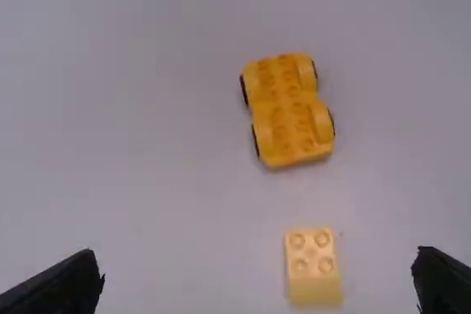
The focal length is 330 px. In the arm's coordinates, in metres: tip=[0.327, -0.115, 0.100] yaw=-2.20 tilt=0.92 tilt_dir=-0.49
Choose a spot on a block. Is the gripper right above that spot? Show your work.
Block: pixel (314, 267)
Spot straight below the gripper: (294, 287)
Offset right in the picture ≈ 0.014 m
Offset up in the picture ≈ 0.011 m
Picture right, in the arm's axes = (cos(yaw), sin(yaw)) = (cos(-2.20), sin(-2.20)) = (-0.589, -0.808)
Picture up, in the arm's axes = (-sin(yaw), cos(yaw)) = (0.808, -0.589)
Move = offset right × picture right + offset up × picture up = 0.014 × (-0.589, -0.808) + 0.011 × (0.808, -0.589) = (0.001, -0.018) m
New position = tip + move = (0.327, -0.115) + (0.001, -0.018) = (0.328, -0.133) m
Distance to move = √(0.001² + (-0.018)²) = 0.018 m
Lined up (within 0.02 m)? 0.018 < 0.02, so yes
